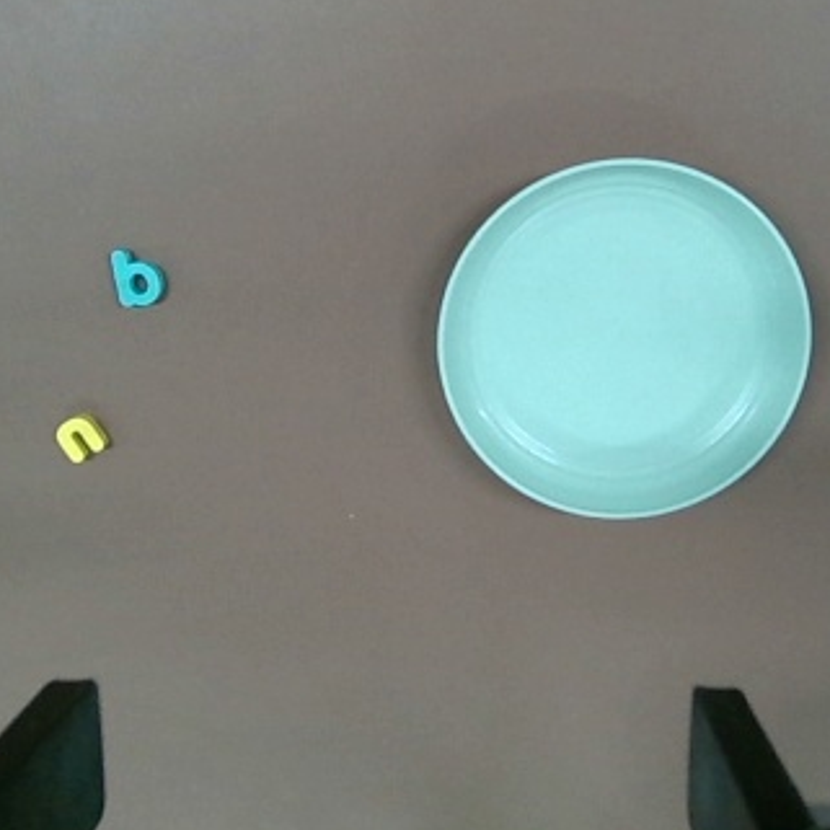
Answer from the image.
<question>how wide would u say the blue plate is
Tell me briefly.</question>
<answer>Looks like 19.9 centimeters.</answer>
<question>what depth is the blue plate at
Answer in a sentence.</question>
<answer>I'd say 55.3 centimeters.</answer>
